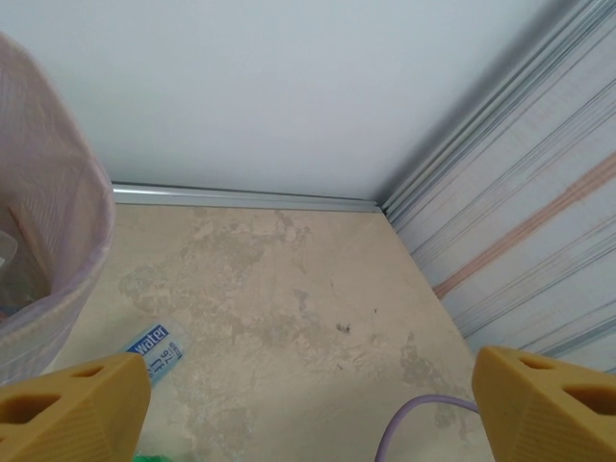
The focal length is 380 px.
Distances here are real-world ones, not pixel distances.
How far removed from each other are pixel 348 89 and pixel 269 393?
54.4cm

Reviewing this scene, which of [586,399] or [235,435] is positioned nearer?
[586,399]

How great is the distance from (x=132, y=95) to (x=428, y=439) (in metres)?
0.697

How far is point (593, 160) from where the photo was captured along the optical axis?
0.692 metres

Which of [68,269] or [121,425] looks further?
[68,269]

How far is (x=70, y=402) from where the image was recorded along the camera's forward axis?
6.7 cm

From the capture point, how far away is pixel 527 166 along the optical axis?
2.549 ft

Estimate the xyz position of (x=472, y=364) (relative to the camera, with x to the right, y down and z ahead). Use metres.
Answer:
(0.347, 0.280, 0.768)

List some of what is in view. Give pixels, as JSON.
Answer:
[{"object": "clear water bottle", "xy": [154, 348]}]

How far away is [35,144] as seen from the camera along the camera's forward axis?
0.248m

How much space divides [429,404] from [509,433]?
25.15 inches

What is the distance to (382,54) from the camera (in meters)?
0.676

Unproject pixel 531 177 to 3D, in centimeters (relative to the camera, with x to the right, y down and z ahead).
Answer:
(47.2, -10.6, 77.1)

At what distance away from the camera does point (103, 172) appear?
20.9 centimetres

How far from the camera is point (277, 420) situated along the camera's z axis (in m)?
0.484

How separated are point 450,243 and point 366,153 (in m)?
0.299

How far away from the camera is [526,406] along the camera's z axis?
0.236 ft

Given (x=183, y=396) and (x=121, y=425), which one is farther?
(x=183, y=396)
